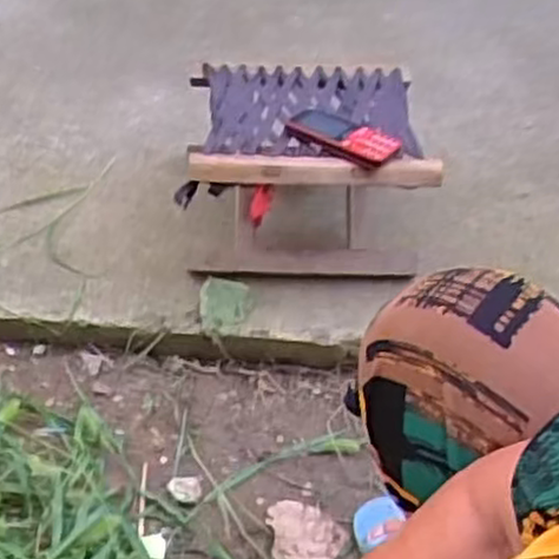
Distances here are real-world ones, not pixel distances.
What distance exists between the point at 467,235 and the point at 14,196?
61.1cm

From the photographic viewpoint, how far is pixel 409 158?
93.8 centimetres

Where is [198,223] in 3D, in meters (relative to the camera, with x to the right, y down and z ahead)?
(-0.105, -0.073, 1.078)

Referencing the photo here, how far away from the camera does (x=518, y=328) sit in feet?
1.573

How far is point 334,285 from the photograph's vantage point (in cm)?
102.4

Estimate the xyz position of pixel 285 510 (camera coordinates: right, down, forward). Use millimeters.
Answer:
(6, 236, 859)

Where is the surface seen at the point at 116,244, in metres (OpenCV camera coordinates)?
(-0.208, -0.044, 1.056)

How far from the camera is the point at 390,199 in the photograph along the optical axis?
44.47 inches

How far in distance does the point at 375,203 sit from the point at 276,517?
18.00 inches

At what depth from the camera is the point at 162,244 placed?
41.56 inches

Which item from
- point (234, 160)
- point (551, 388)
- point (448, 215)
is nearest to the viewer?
point (551, 388)

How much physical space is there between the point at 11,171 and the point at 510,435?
2.916ft

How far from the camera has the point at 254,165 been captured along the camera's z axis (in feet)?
3.033

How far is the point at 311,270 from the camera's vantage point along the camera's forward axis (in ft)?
3.370

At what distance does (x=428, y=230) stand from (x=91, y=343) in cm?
49.0

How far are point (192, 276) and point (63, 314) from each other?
16.0 cm

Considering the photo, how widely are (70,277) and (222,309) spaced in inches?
7.69

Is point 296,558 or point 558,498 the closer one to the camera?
point 558,498

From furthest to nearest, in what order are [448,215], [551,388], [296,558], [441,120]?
1. [441,120]
2. [448,215]
3. [296,558]
4. [551,388]

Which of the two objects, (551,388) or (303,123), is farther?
(303,123)

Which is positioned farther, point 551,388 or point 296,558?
point 296,558

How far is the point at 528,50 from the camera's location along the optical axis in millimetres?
1505

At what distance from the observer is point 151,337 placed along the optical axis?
38.35 inches
